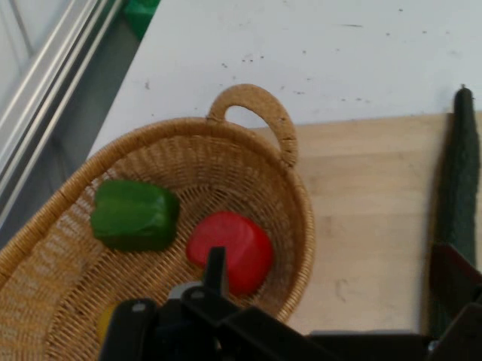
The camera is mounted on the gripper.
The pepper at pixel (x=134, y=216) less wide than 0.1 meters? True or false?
true
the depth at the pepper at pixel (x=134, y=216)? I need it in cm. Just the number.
44.7
